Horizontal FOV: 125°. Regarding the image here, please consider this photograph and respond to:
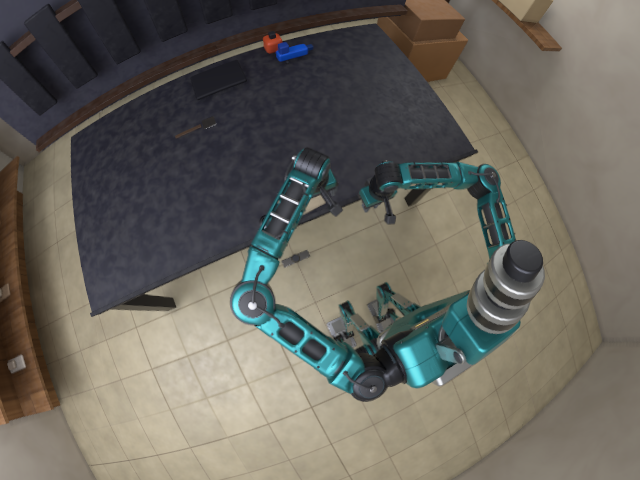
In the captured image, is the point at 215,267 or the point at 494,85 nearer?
the point at 215,267

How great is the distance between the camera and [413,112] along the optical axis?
49.60 inches

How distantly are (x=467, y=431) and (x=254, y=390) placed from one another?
152.7 cm

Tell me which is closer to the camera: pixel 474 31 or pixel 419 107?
pixel 419 107

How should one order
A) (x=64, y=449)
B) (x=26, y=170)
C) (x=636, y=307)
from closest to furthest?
1. (x=64, y=449)
2. (x=636, y=307)
3. (x=26, y=170)

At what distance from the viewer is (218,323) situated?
1701 millimetres

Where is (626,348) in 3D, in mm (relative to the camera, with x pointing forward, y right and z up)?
(1423, 2694, -954)

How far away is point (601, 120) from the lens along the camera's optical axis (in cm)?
129.4

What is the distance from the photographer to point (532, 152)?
2.106 m

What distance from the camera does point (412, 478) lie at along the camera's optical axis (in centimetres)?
150.6

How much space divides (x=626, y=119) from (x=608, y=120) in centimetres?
16.0

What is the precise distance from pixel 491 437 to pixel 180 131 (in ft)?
9.168

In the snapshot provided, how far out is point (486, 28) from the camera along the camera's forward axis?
6.091ft

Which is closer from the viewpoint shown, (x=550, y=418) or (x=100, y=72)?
(x=100, y=72)

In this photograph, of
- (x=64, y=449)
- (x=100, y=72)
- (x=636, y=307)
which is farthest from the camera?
(x=636, y=307)

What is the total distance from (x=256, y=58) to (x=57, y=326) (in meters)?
2.389

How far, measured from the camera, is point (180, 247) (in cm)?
105.0

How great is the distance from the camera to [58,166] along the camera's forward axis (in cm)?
187.7

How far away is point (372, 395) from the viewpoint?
1.827 feet

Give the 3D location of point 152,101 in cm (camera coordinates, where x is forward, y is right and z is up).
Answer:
(120.4, -85.0, 70.3)

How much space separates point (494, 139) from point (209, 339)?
273.3 centimetres

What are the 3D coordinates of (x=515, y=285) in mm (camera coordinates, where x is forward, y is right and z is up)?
(323, 257, -60)

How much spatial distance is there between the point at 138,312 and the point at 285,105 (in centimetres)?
159.4
